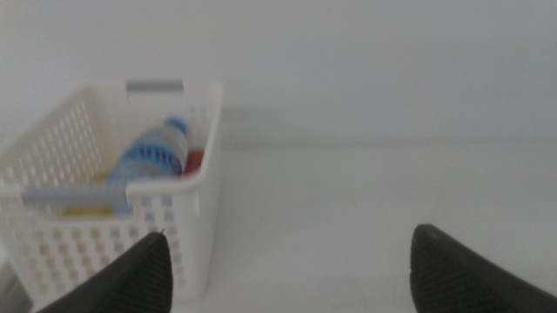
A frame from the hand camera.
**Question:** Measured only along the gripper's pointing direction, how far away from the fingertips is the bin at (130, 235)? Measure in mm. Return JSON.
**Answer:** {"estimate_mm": 176}

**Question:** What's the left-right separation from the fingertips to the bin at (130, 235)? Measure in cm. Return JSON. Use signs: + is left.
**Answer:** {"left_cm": 12}

